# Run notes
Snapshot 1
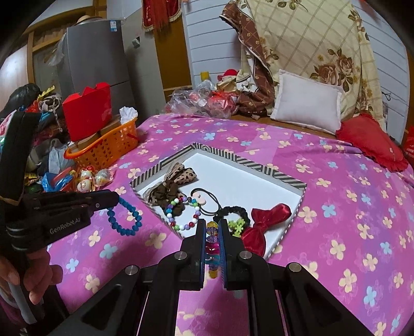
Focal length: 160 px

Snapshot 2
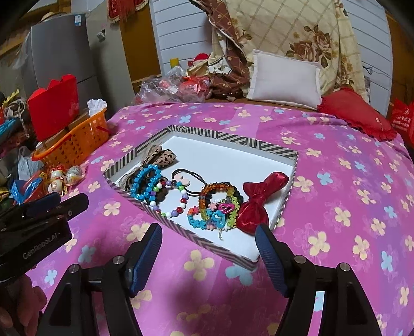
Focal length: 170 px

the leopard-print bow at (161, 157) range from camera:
33.2 centimeters
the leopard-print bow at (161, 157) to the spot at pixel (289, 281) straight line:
31.4 centimeters
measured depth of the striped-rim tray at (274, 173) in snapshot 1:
32.7 centimeters
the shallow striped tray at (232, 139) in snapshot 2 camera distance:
35.6 centimeters
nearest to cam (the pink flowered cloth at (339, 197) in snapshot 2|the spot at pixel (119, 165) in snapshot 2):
the pink flowered cloth at (339, 197) in snapshot 2
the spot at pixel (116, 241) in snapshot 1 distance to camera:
27.0 centimeters
